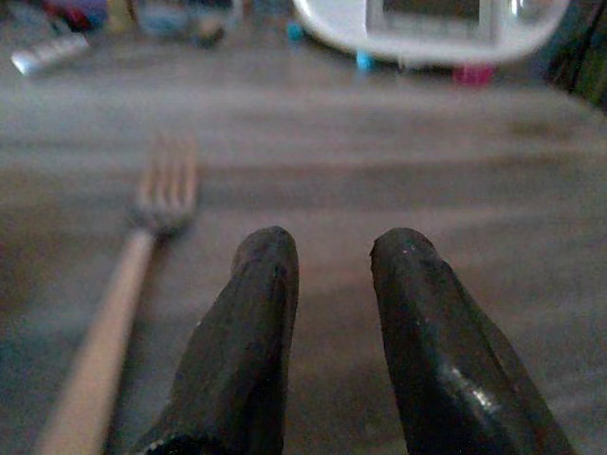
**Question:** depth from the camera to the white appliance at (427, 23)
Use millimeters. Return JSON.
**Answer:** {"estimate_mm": 335}

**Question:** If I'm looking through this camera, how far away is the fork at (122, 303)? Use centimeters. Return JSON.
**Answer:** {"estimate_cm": 12.2}

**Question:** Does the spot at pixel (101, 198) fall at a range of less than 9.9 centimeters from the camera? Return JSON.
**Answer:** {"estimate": false}

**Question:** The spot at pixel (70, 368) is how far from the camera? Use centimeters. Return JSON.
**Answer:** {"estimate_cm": 10.5}

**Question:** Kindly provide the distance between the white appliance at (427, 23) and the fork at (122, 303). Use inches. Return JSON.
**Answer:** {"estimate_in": 13.3}

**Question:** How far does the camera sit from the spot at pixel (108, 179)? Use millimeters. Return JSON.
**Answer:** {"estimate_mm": 177}

